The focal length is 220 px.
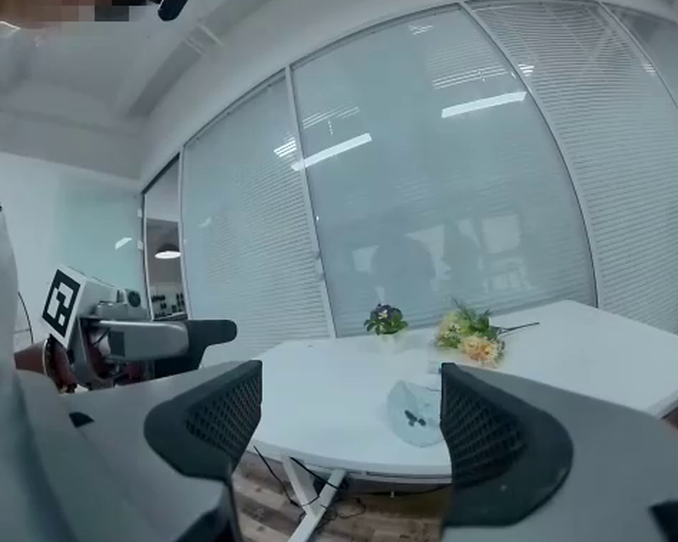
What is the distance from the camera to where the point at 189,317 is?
1357 millimetres

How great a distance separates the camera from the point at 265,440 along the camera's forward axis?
0.306 metres

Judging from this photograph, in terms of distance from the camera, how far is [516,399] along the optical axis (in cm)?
4.6

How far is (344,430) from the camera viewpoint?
0.312 meters

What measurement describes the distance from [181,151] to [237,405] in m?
2.087

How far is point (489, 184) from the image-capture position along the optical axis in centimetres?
66.0

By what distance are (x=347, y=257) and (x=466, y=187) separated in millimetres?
542

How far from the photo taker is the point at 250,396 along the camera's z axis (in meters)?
0.081

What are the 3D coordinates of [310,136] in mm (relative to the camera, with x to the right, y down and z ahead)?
(-144, -652, 943)

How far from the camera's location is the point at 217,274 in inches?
48.30

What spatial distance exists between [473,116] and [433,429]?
1.006 meters

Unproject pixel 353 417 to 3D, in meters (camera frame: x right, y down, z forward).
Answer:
(0.024, 0.260, 0.345)

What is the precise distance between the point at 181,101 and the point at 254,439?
261.8 cm

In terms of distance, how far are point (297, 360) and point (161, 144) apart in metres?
2.371

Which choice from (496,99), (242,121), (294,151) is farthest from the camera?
(242,121)

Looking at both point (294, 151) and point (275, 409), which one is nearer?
point (275, 409)

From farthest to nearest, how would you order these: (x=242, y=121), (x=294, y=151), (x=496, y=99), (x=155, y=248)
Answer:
(x=155, y=248)
(x=242, y=121)
(x=294, y=151)
(x=496, y=99)

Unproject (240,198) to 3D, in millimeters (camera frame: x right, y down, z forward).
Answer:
(-566, -407, 1137)

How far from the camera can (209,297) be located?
126.2 cm

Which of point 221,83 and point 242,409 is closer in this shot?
point 242,409

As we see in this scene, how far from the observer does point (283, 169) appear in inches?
39.80

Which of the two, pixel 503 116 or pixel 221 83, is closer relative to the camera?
pixel 503 116

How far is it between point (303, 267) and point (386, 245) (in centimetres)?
38.5
